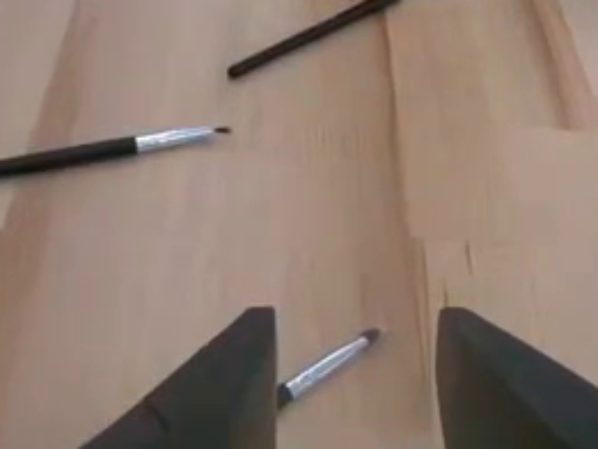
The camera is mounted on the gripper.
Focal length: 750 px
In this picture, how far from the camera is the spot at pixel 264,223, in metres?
It's about 0.264 metres away.
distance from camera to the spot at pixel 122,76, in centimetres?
It's roughly 29.9 centimetres from the lens.
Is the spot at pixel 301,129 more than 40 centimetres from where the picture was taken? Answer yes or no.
no
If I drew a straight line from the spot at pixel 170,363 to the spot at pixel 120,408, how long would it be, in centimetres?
Estimated: 2.0 centimetres.
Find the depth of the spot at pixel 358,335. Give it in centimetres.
It's 24.1 centimetres away.
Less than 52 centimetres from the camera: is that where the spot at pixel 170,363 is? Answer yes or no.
yes
